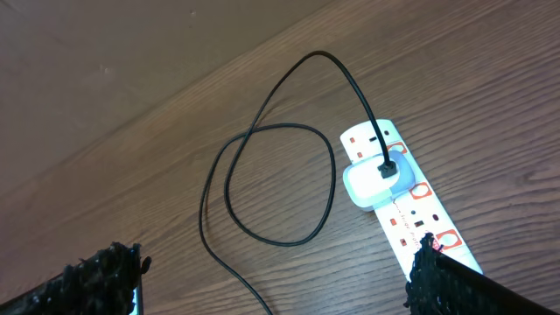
Seen from the camera, the surface at (501, 91) lies at a depth of 33 cm.
The surface at (66, 230) has a depth from the camera of 56 cm.
The depth of the surface at (438, 92) is 36 cm.
The depth of the surface at (76, 180) is 61 cm.
Relative to the camera, the surface at (47, 147) is deeper than the surface at (99, 67) by 13 cm.
The scene depth at the surface at (150, 145) is 55 cm.
